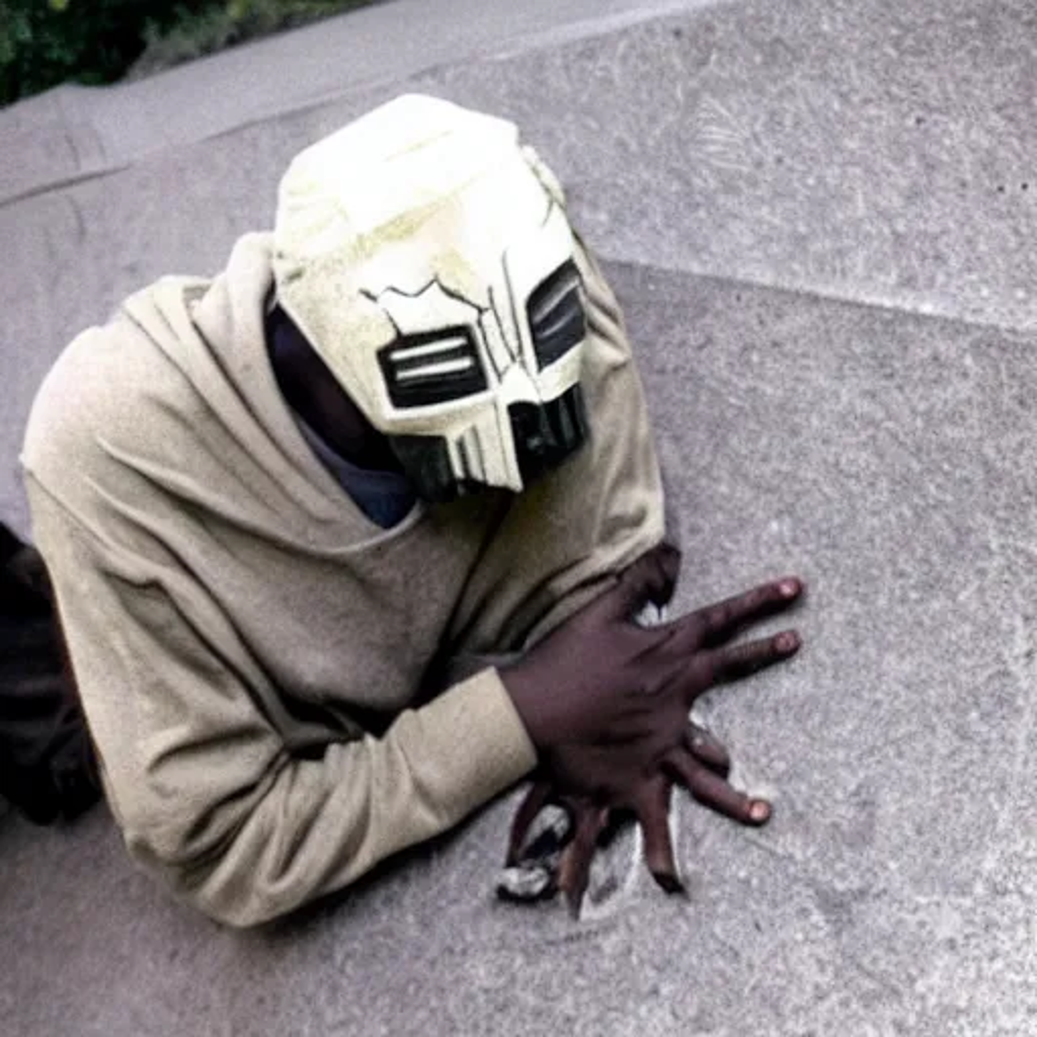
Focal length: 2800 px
Quick one: is the metal face mask under 0.1 metres wide?
no

Please tell me the depth of the metal face mask as seen from the camera. Measure in m. Just the number.
1.85

What is the distance between the camera and the sweatshirt cuff in m? Just the number.
2.09

Give the true size of the metal face mask along its longest axis. Measure in m. Just the number.
0.27

